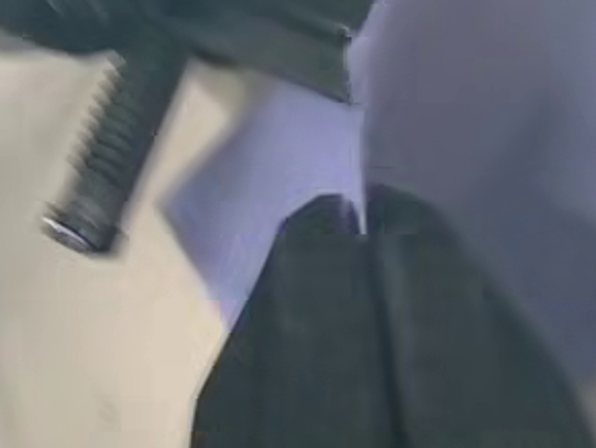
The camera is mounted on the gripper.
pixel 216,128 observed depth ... 168 millimetres
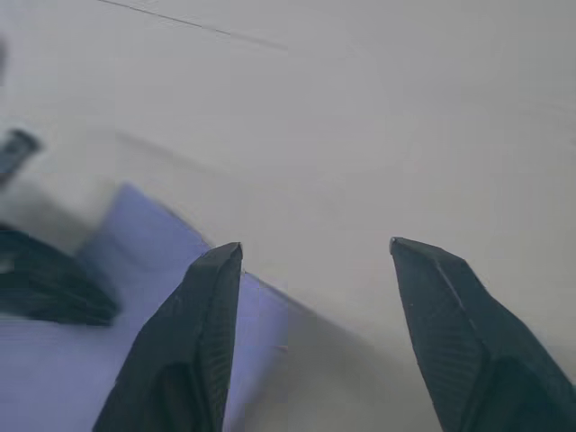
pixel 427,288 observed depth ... 76 millimetres
